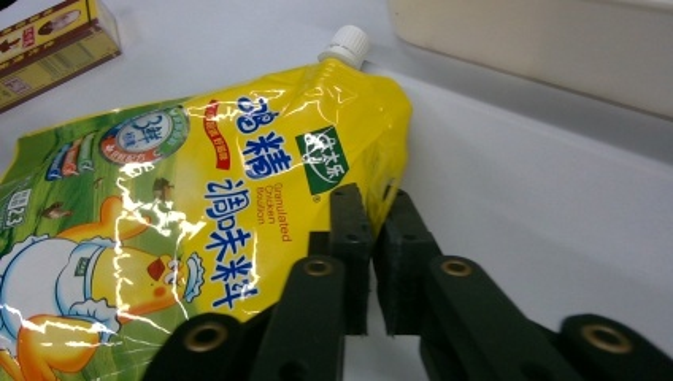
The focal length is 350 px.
Operator: Which one's further back, the point at x=449, y=188 or the point at x=227, y=302?
A) the point at x=449, y=188
B) the point at x=227, y=302
Robot: A
Operator: Which lies at a shorter distance from the camera: the point at x=397, y=91 or the point at x=219, y=232?
A) the point at x=397, y=91
B) the point at x=219, y=232
Robot: B
Operator: In terms of depth, which comes first from the camera: the point at x=211, y=56 or the point at x=572, y=140?
A) the point at x=211, y=56
B) the point at x=572, y=140
Robot: B
Operator: What's the camera depth reading for the yellow spouted pouch at x=197, y=183?
A) 5.6 inches
B) 3.0 inches
Robot: A
Operator: Is the point at x=100, y=257 out past 10 inches from the camera?
A) No
B) Yes
Robot: A
Operator: Roughly how far is the yellow spouted pouch at x=197, y=183 from the point at x=572, y=140 in the actual scene?
A) 10.6 inches
B) 6.0 inches
Robot: B
Operator: How far apart are the point at x=211, y=56 and the point at x=397, y=91 in real space, point to point?
A) 1.1 inches
B) 2.5 inches
C) 11.5 inches
D) 5.3 inches
Robot: D
